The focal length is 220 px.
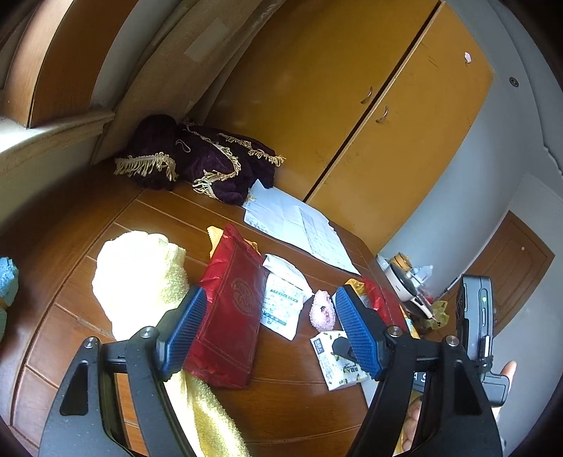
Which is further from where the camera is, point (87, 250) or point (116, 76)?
point (116, 76)

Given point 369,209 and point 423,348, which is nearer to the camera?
point 423,348

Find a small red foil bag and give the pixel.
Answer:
(229, 316)

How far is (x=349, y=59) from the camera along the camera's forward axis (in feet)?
1.504

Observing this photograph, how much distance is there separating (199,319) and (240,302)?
0.308 ft

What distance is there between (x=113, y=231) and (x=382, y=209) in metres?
0.806

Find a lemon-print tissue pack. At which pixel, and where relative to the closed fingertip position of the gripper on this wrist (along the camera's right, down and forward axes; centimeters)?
[335,365], offset (7.0, 11.0, 6.4)

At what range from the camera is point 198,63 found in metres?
0.284

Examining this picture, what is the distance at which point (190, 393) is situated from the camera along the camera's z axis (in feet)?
0.365

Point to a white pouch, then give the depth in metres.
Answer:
(282, 298), 0.250 metres

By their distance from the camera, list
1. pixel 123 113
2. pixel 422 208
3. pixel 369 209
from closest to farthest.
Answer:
pixel 123 113 → pixel 369 209 → pixel 422 208

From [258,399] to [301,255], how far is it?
0.287 meters

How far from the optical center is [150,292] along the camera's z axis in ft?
0.399

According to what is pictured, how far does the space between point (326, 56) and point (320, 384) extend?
2.392ft

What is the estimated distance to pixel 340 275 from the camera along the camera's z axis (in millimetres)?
436

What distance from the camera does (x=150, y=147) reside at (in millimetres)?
281

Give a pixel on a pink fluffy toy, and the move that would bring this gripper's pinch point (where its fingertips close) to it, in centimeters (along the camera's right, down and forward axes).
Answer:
(322, 311), offset (6.3, 6.3, 11.6)

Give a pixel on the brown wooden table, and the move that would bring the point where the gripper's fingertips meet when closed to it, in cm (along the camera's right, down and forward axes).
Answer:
(298,404), offset (2.8, 13.4, 2.9)

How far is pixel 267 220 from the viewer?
44.1 cm

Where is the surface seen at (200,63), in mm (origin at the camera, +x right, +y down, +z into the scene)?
(-126, -299, 287)

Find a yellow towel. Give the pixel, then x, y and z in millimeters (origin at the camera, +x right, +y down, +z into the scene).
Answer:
(141, 281), at (-86, 34, 124)

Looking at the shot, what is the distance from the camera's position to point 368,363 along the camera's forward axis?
6.5 cm

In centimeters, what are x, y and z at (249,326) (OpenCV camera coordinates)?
(-1.9, 8.6, 18.1)
